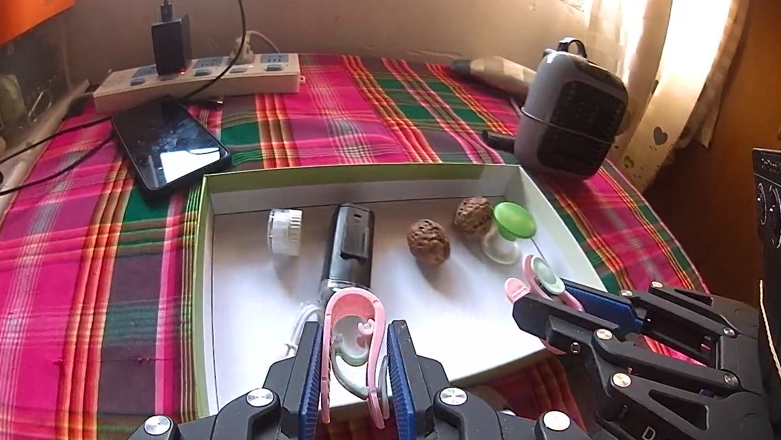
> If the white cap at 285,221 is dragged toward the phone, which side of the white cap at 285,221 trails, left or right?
right
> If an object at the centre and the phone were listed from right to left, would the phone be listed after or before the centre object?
after
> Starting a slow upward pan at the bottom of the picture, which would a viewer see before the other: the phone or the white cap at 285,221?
the white cap
